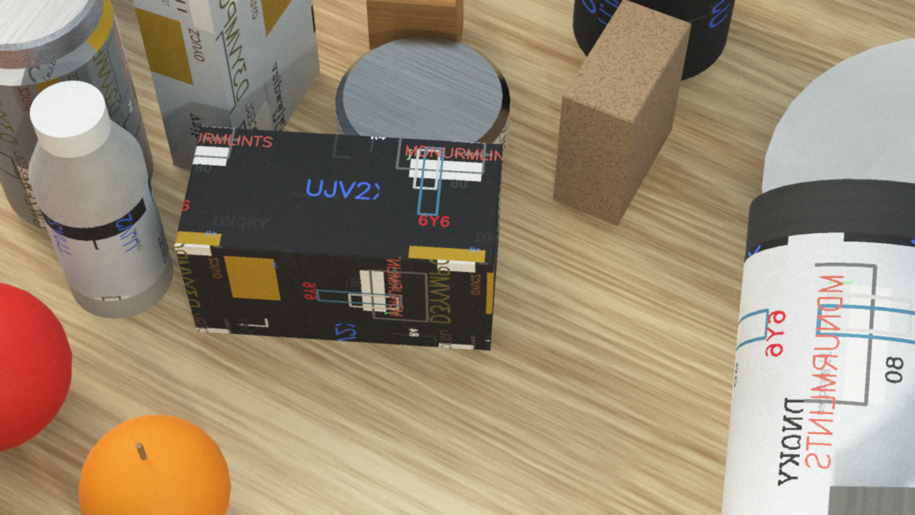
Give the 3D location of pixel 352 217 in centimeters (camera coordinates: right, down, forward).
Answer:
(-4.5, -1.7, 63.6)

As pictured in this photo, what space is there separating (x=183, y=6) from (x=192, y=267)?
111 mm

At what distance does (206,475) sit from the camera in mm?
592

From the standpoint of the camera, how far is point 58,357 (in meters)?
0.62

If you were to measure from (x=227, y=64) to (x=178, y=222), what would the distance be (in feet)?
0.31

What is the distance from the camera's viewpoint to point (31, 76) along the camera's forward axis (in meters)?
0.62

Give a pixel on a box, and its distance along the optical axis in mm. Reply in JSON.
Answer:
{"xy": [619, 111], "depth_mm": 659}

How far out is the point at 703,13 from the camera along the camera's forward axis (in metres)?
0.73

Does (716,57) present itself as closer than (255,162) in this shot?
No

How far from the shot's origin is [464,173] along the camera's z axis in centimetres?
65.0

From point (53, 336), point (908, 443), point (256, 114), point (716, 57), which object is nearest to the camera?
point (908, 443)

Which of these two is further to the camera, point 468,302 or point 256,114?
point 256,114

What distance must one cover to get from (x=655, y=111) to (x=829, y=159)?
99mm

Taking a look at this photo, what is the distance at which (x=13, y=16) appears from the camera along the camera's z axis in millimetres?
619

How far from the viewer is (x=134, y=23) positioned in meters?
0.80

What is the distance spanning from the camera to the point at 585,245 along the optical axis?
2.340 ft

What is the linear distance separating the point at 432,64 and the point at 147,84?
15.3 cm

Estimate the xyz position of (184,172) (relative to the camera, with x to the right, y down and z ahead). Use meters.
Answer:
(-0.135, -0.042, 0.738)
